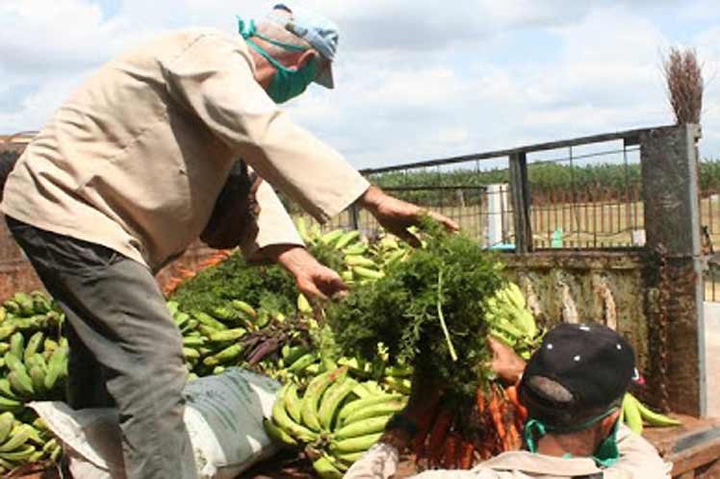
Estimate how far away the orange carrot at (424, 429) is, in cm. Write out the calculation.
Edges: (427, 408), (419, 457)
Physical span ≈ 15.0 cm
Span in pixels = √((427 − 419)² + (457 − 408)²) = 50 px
Focal length ≈ 820 px
Depth = focal length × physical span ÷ span in pixels = 820 × 15.0 ÷ 50 = 246.0 cm
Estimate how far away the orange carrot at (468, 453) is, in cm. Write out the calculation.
Edges: (466, 442), (466, 468)
Physical span ≈ 8.2 cm
Span in pixels = 468 − 442 = 26 px
Depth = focal length × physical span ÷ span in pixels = 820 × 8.2 ÷ 26 = 258.6 cm
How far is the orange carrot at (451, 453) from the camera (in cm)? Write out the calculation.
Edges: (451, 434), (450, 468)
Physical span ≈ 10.3 cm
Span in pixels = √((451 − 450)² + (468 − 434)²) = 34 px
Depth = focal length × physical span ÷ span in pixels = 820 × 10.3 ÷ 34 = 248.4 cm
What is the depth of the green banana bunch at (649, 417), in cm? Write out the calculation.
Edges: (624, 395), (679, 425)
Physical span ≈ 25.1 cm
Span in pixels = √((679 − 624)² + (425 − 395)²) = 63 px
Depth = focal length × physical span ÷ span in pixels = 820 × 25.1 ÷ 63 = 326.7 cm
